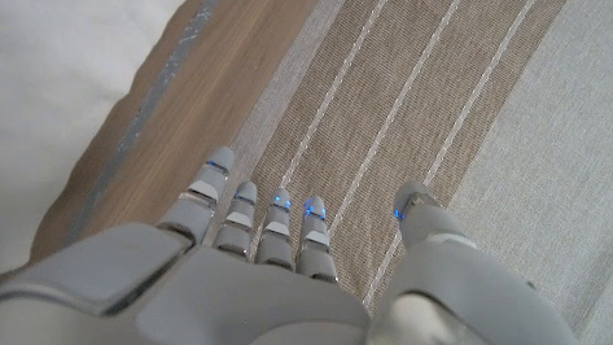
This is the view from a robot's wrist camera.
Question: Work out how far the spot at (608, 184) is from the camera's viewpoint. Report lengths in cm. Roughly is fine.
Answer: Roughly 51 centimetres from the viewpoint.

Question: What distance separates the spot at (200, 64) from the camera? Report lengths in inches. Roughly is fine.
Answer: Roughly 11 inches from the viewpoint.

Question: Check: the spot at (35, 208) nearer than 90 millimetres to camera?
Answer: no

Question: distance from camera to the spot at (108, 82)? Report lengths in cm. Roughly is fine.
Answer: 17 centimetres or so.

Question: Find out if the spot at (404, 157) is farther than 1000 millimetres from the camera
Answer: no

